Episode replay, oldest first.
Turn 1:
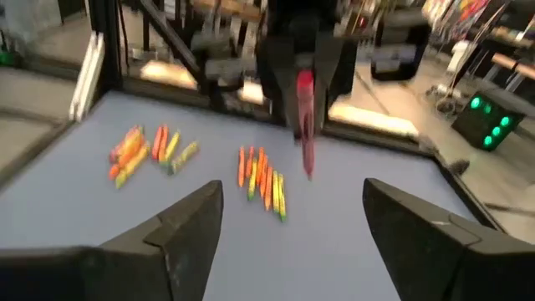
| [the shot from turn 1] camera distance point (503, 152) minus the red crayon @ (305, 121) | 2.78 meters |
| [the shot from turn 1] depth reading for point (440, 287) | 0.07 meters |
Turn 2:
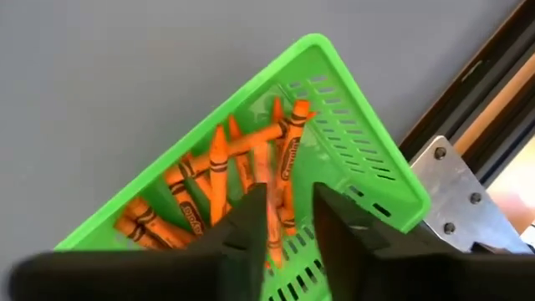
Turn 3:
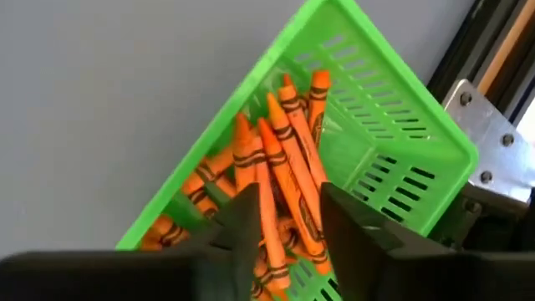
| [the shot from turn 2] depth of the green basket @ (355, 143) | 0.15 meters |
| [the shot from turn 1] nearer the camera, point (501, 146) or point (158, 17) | point (158, 17) |
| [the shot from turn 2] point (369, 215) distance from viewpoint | 0.07 meters |
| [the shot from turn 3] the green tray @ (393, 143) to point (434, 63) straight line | 0.07 meters |
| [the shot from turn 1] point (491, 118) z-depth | 2.76 meters |
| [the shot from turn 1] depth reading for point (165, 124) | 0.50 meters |
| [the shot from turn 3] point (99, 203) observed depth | 0.14 meters |
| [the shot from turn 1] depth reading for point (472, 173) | 2.41 meters |
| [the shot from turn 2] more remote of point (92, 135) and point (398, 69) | point (398, 69) |
